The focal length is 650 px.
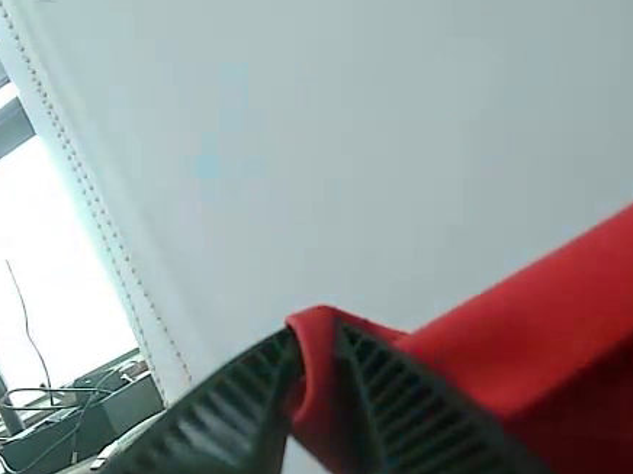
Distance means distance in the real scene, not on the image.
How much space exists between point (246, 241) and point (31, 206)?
527 millimetres

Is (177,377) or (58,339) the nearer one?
(177,377)

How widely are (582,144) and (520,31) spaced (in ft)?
0.38

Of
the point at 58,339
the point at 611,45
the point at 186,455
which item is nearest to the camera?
the point at 186,455

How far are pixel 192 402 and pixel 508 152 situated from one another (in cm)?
52.5

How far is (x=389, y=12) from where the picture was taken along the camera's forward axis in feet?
1.98

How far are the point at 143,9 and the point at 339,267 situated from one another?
1.079 ft

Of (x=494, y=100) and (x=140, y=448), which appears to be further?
(x=494, y=100)

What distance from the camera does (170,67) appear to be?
671mm

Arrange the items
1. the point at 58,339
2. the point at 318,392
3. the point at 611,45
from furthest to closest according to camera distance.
the point at 58,339 > the point at 611,45 > the point at 318,392

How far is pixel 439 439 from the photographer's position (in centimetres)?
9.6

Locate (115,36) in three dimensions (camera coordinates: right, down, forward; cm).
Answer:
(-20.5, -20.5, 68.6)

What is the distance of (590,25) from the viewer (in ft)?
1.82

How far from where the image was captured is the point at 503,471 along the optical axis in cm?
8.8

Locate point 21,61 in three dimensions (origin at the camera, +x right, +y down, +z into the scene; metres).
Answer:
(-0.315, -0.188, 0.725)

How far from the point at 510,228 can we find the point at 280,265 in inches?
8.86

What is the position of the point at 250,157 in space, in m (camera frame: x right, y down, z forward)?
(-0.065, -0.079, 0.654)

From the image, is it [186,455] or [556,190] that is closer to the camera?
[186,455]

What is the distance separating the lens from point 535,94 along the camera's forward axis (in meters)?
0.57

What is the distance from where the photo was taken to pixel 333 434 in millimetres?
123

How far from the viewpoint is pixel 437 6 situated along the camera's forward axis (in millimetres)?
590

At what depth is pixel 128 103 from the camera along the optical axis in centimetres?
68.8

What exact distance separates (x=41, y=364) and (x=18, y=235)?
0.659ft
